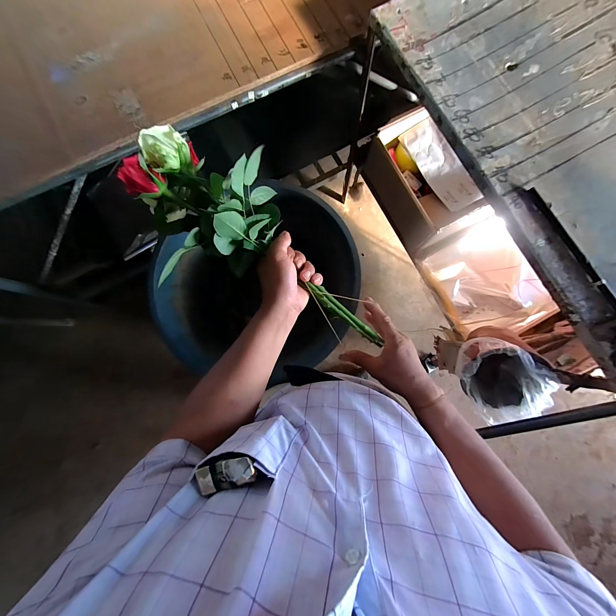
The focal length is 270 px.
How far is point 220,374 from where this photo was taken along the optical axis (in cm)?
34.3

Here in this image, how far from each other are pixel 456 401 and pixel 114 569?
133.6 cm

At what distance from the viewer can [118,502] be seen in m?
0.23

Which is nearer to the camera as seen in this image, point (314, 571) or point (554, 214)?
point (314, 571)

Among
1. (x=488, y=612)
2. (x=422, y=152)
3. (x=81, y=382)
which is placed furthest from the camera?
(x=81, y=382)

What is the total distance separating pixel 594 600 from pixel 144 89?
43.99 inches

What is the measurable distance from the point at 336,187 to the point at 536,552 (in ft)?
4.59

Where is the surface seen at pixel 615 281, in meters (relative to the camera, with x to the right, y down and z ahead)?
(0.575, -0.050, 0.501)

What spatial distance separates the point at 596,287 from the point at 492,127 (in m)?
0.38

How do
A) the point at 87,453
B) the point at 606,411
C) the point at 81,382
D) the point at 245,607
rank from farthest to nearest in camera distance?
the point at 81,382, the point at 87,453, the point at 606,411, the point at 245,607

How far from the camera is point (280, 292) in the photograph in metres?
0.35

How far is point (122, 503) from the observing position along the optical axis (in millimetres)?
228

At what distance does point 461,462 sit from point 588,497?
154.8 cm

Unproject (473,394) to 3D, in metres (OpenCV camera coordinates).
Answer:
(0.435, 0.228, 0.705)

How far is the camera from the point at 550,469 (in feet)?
4.10

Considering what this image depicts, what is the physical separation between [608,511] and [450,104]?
1814mm

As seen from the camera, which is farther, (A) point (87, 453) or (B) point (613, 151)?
(A) point (87, 453)

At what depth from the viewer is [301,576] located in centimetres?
16.2

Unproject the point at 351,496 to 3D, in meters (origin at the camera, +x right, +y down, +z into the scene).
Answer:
(0.036, 0.157, 0.223)

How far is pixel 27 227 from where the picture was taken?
3.266ft

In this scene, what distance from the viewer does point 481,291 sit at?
3.283ft

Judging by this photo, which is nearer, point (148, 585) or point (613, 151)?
point (148, 585)

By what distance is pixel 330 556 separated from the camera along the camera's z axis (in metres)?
0.17
